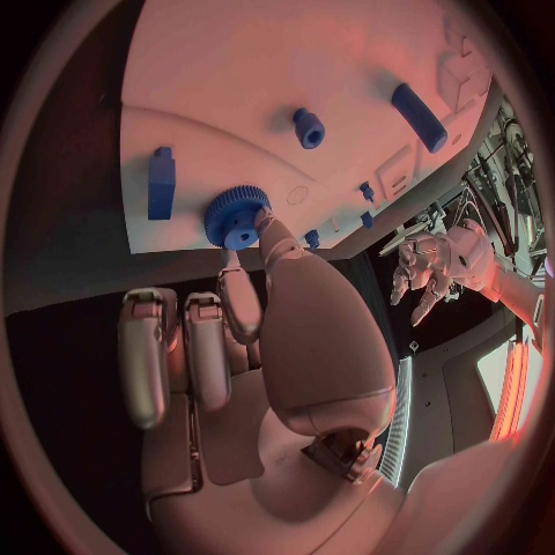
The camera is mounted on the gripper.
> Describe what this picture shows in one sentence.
A robot hand is touching a blue gear on a pale surface with several other blue parts on it, while another robot hand is visible off to the right.
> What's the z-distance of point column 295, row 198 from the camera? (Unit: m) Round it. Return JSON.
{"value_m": 0.15}
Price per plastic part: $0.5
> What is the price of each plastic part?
Each plastic part is priced at $0.5.
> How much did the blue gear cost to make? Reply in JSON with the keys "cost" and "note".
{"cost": null, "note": "The photo doesn't show what the gear cost to make."}
